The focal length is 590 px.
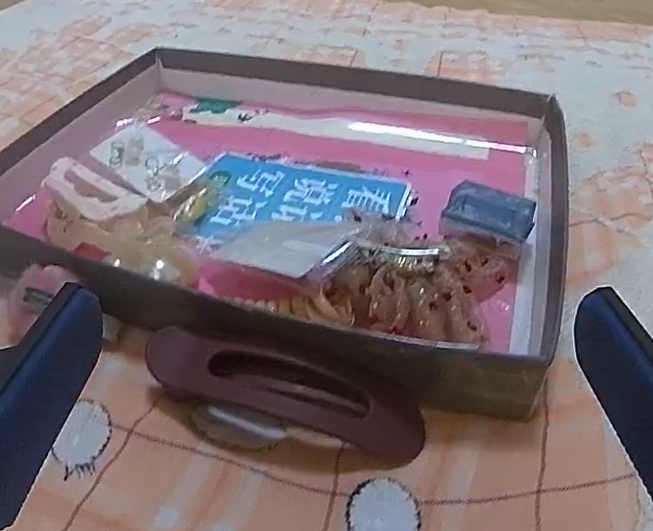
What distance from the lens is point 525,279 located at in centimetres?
27.8

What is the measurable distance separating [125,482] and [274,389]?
2.58 inches

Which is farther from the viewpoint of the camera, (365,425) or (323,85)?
(323,85)

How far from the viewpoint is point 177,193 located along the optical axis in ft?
0.994

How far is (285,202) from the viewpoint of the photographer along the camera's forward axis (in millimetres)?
325

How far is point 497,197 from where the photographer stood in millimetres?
280

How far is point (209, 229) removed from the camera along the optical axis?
310 mm

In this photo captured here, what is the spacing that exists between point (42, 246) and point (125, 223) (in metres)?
0.044

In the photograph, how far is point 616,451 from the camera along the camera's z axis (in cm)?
19.6

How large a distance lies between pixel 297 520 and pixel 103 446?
0.252 ft

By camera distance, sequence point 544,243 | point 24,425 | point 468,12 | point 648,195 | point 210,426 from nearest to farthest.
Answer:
point 24,425, point 210,426, point 544,243, point 648,195, point 468,12

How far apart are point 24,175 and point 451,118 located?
0.278 meters

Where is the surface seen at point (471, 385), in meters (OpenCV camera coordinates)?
(0.052, 0.046, 0.210)

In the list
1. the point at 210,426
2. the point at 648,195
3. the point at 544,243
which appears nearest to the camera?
the point at 210,426

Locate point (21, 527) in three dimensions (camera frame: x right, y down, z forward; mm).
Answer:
(-104, 98, 173)

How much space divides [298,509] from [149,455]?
5.7cm

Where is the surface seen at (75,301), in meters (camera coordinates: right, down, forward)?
(-0.047, 0.009, 0.105)

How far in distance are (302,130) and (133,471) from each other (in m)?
0.262

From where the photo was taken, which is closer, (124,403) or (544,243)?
(124,403)

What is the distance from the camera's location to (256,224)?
0.311 metres

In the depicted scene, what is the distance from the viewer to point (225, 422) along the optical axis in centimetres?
21.6

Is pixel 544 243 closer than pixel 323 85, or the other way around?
pixel 544 243

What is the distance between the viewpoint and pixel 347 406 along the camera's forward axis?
0.214m
